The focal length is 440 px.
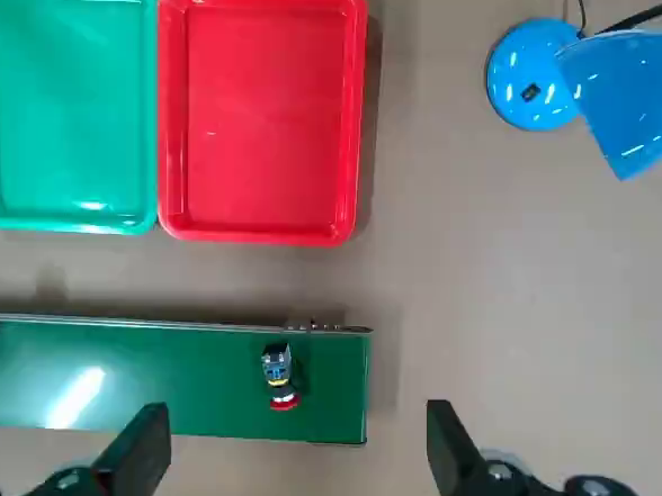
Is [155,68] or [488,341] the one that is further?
[488,341]

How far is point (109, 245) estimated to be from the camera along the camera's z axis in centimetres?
61.6

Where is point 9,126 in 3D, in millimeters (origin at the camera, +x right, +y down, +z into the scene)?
(-444, -168, 593)

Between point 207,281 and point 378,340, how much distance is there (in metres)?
0.260

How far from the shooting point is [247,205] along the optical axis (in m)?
0.603

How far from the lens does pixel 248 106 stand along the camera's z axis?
23.04 inches

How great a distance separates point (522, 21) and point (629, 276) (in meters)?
0.378

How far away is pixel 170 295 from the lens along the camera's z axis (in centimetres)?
62.5

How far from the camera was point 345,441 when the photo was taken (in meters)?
0.576

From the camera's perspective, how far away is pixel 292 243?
0.581m

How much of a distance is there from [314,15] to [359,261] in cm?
33.3

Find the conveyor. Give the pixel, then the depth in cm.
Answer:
(166, 378), 56.8 cm

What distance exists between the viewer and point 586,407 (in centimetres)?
64.0

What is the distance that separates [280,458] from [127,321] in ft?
1.011

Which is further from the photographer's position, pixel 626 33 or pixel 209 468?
pixel 209 468

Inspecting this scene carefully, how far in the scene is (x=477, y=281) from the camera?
61.6 centimetres

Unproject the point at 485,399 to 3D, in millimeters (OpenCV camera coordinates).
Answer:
(228, 224, 640)

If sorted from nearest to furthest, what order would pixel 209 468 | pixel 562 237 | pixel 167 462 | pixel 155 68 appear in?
pixel 167 462 < pixel 155 68 < pixel 562 237 < pixel 209 468
